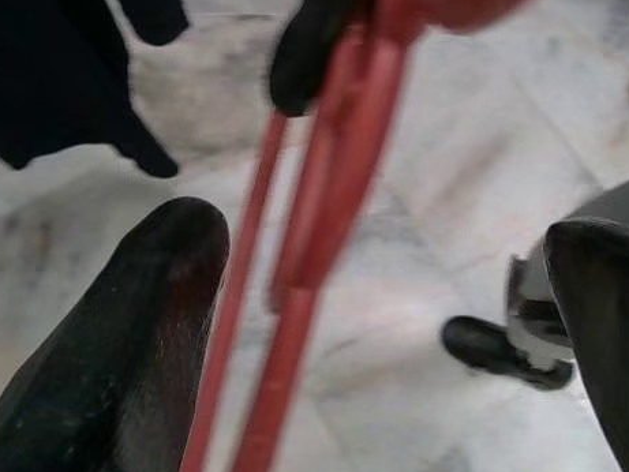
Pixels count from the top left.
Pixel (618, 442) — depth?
About 7.7 centimeters.
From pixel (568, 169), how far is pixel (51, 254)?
About 85.1 centimeters.
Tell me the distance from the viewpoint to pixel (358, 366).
About 79.3 centimeters.
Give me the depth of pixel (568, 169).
About 89.4 centimeters.
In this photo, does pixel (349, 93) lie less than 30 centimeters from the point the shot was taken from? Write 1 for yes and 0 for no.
1
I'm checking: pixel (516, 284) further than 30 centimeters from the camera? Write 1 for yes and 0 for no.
1
